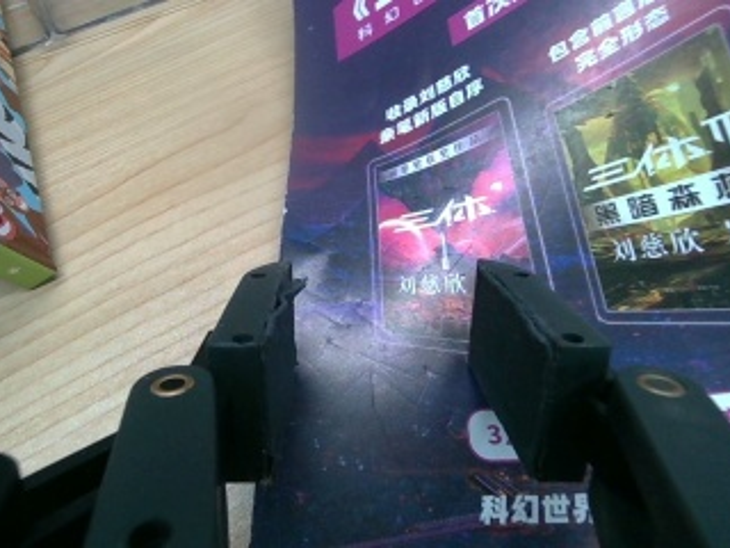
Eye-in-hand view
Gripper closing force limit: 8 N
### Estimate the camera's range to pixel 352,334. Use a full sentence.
The camera's distance to pixel 352,334 comes out to 108 mm.

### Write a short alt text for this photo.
Black gripper over a Chinese sci-fi book advert

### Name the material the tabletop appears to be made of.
Light-coloured wood

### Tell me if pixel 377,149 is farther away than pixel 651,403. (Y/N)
Y

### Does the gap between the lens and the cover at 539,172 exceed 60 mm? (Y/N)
Y

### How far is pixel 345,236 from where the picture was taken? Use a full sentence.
The range from the camera to pixel 345,236 is 130 mm.

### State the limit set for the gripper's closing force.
The gripper's closing force is limited to 8 N.

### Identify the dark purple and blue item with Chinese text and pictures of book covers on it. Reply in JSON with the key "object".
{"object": "printed magazine or poster"}

